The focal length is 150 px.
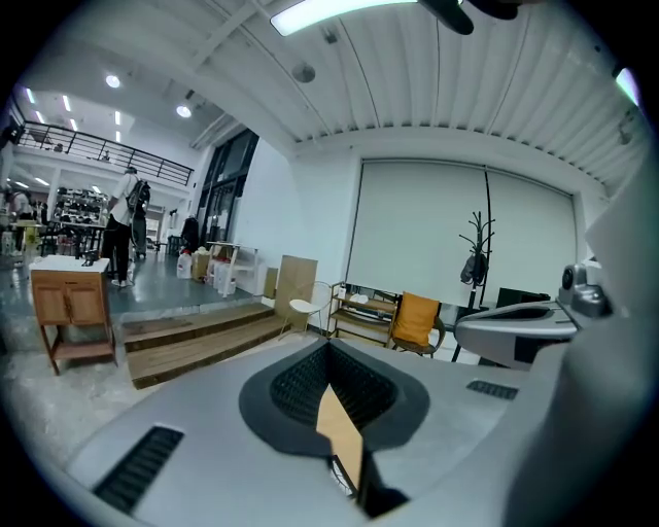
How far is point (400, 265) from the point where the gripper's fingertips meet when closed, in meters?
1.943

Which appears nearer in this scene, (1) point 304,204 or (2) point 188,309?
(2) point 188,309

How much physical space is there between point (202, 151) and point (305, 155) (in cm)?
591.6

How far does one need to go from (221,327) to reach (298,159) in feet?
8.998

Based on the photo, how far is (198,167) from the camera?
14.425ft

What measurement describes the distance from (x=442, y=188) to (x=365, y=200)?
1.059 meters

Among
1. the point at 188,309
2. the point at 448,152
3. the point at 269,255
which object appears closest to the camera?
the point at 188,309

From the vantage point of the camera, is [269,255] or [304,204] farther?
[269,255]

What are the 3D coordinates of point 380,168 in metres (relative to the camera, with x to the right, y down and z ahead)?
(0.751, -1.384, 2.003)

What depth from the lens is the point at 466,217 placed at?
1.512 meters

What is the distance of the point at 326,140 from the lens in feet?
6.672

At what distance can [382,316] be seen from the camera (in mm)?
1847

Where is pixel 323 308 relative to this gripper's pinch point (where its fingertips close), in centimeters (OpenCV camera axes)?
(-7.6, 55.4, 191.6)

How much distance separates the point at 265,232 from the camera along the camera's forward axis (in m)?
2.548

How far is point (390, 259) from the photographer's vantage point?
1895 mm

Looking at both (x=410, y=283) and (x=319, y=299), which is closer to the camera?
(x=410, y=283)

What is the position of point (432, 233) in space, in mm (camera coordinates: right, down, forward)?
(1282, -369, 1694)

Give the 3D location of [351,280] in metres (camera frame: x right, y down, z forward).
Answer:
(0.309, 0.240, 2.095)

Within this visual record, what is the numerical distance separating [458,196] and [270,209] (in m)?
2.854

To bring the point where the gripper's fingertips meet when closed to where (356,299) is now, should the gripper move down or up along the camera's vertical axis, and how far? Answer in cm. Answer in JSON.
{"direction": "down", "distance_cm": 33.3}

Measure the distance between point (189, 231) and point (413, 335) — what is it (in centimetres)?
599.9

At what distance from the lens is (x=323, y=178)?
2139mm

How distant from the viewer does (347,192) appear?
197.6 centimetres

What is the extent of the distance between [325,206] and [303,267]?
0.913m

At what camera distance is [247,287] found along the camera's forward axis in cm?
240.9

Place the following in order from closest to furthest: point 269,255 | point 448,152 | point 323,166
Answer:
point 448,152
point 323,166
point 269,255

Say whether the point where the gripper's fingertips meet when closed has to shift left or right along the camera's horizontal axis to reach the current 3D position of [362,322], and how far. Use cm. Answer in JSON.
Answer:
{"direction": "right", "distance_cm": 36.1}
